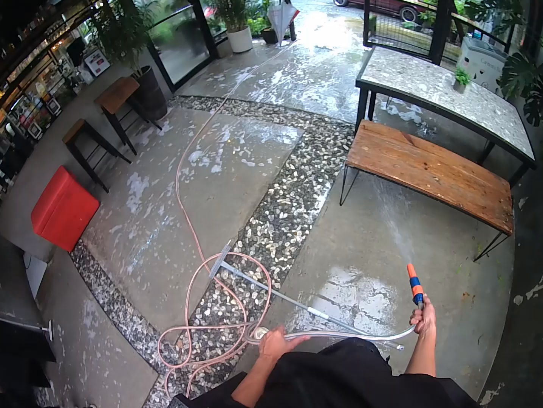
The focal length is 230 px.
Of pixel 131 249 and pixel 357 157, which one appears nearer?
pixel 357 157

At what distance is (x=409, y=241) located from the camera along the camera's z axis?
0.79 metres

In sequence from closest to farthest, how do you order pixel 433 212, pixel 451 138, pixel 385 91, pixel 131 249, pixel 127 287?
1. pixel 385 91
2. pixel 433 212
3. pixel 127 287
4. pixel 131 249
5. pixel 451 138

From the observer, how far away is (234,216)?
1632 millimetres

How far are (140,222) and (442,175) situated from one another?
7.307ft

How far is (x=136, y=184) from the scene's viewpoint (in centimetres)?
204.4

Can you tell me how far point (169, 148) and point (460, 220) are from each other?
2.69 meters

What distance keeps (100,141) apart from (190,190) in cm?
150.1

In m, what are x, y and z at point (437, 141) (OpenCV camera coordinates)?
(1.666, -0.666, 1.847)

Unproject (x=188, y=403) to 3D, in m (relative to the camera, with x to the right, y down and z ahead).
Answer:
(-0.251, 0.573, 0.454)

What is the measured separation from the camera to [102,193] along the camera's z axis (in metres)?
2.08

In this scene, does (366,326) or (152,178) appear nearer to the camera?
(366,326)

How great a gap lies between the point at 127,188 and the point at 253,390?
2.30m

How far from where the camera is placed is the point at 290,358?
36.3 cm

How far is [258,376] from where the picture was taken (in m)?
0.39

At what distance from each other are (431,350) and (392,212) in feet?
2.37

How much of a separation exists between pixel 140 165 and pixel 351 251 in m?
2.19

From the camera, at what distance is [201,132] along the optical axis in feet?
7.35

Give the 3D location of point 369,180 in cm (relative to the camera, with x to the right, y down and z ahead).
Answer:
(69.7, -17.2, 155.0)

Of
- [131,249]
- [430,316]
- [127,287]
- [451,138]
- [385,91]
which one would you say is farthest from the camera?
[451,138]

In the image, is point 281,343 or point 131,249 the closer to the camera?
point 281,343

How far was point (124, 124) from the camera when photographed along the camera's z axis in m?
2.12

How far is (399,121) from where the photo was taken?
188.5 centimetres
